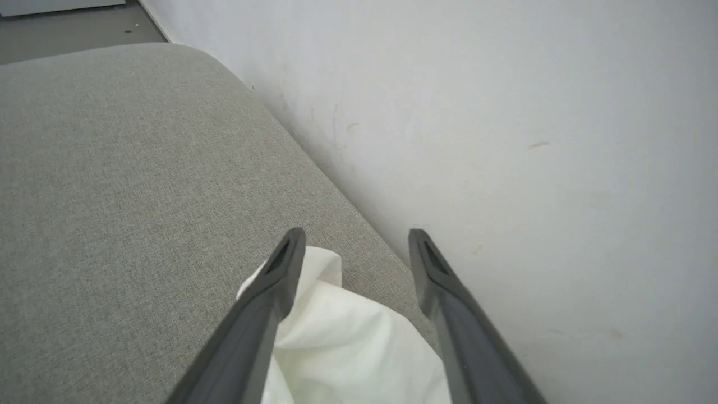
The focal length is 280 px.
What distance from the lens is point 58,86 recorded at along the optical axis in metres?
0.305

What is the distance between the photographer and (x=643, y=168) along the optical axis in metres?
0.161

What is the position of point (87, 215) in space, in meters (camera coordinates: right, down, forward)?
(-0.216, 0.011, 0.213)

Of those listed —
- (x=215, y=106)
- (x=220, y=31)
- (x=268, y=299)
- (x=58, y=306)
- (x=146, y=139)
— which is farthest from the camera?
(x=220, y=31)

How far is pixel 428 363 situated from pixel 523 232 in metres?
0.135

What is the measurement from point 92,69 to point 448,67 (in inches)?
17.18

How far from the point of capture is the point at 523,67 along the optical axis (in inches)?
7.44

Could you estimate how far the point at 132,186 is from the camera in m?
0.241

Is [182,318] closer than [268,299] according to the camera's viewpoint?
No

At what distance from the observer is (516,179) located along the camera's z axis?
8.82 inches

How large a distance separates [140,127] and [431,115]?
0.995ft

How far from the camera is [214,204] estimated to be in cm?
25.4

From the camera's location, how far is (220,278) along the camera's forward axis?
0.213 metres

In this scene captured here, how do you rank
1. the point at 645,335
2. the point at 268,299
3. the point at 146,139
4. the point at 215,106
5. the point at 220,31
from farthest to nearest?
the point at 220,31 > the point at 215,106 > the point at 146,139 > the point at 645,335 > the point at 268,299

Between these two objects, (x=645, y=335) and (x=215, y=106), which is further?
(x=215, y=106)

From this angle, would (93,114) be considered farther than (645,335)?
Yes

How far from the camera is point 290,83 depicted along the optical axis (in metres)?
0.428

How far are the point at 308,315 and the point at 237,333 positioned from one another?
118 millimetres

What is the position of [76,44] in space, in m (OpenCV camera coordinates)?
(-1.063, -0.595, 0.983)

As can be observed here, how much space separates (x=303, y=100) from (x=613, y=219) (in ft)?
1.265

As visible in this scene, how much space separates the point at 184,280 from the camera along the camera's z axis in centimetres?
20.4

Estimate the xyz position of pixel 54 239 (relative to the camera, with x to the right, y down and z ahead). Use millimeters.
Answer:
(-225, 29, 195)

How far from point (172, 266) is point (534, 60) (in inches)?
11.76
